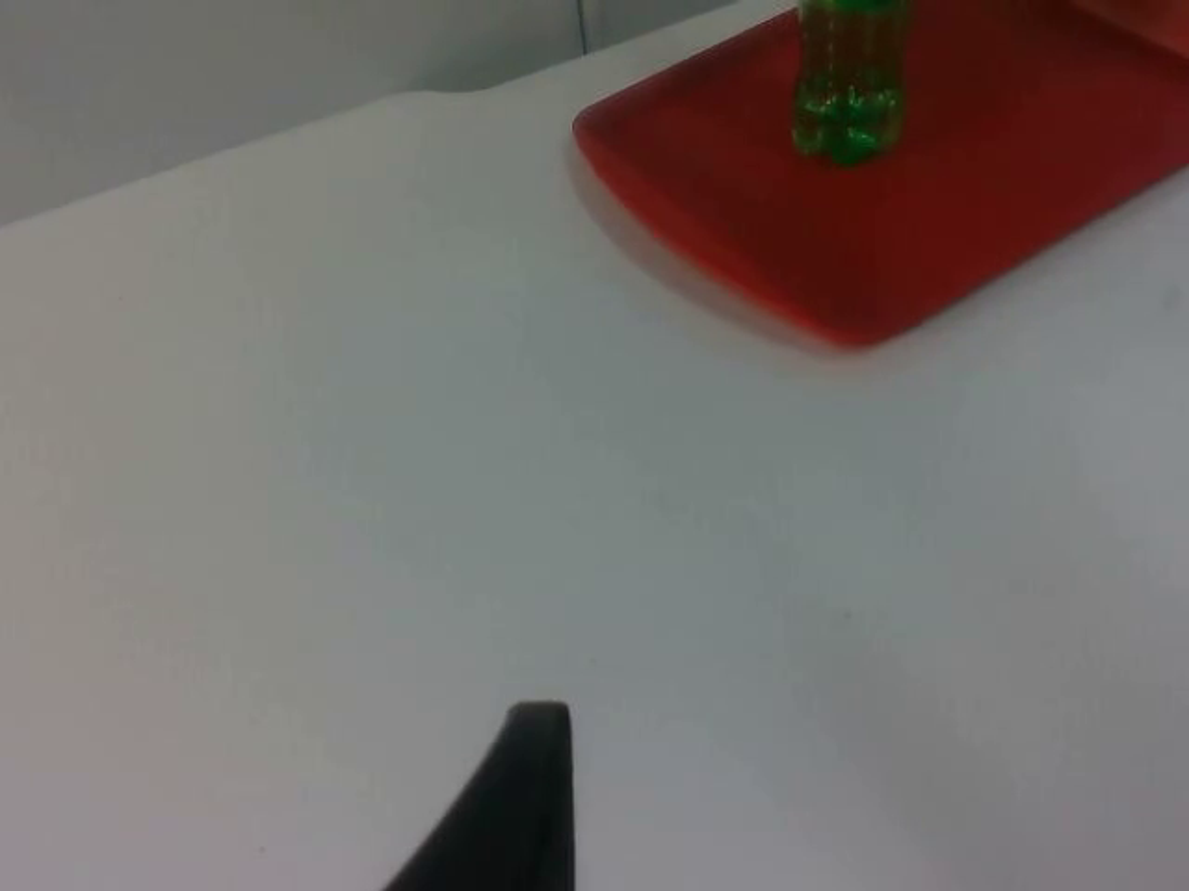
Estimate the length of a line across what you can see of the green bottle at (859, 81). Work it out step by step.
Physical size ≈ 5.5 cm
Opposite edges: (799, 79), (901, 83)
Apparent size = √((901 − 799)² + (83 − 79)²) = 102 px
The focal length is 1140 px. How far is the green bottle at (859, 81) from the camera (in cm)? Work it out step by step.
Depth = focal length × physical size ÷ apparent size = 1140 × 5.5 ÷ 102 = 61.5 cm
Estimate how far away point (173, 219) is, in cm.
67.9
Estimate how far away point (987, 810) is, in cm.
40.4
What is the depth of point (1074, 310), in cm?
56.2
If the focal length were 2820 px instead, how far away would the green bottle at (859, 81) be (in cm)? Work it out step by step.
Depth = focal length × physical size ÷ apparent size = 2820 × 5.5 ÷ 102 = 152.1 cm
